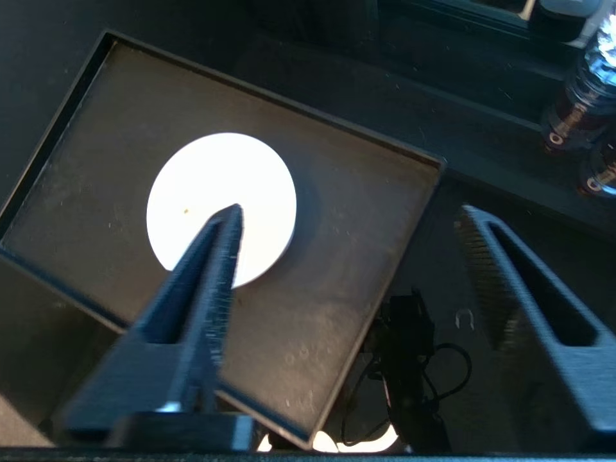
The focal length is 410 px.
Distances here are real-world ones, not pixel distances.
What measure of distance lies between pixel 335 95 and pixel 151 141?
185 mm

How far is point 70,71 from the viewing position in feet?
1.514

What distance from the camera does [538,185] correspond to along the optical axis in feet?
1.087

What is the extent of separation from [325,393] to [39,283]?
0.300 meters

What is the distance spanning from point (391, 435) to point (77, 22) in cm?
53.3

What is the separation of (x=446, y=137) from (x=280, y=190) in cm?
15.3

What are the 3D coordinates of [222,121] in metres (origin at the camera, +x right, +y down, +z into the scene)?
(-0.081, -0.103, 0.395)

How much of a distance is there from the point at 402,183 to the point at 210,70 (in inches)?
8.36

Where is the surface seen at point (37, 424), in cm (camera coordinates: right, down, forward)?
(-24.6, 17.6, 38.1)

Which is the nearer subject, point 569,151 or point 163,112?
point 569,151

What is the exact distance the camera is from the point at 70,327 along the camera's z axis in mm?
393

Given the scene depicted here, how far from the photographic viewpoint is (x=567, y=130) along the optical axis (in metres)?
0.336

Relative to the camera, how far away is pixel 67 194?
42.1 cm

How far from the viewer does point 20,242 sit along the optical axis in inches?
16.58

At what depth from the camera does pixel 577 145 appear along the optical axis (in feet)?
1.099

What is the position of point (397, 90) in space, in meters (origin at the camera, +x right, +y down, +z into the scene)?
(0.081, -0.128, 0.376)

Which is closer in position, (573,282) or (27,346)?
(573,282)

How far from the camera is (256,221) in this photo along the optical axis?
0.333m

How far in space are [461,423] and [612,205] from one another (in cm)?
20.6

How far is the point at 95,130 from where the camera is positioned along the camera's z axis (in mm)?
427

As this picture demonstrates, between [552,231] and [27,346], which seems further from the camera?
[27,346]
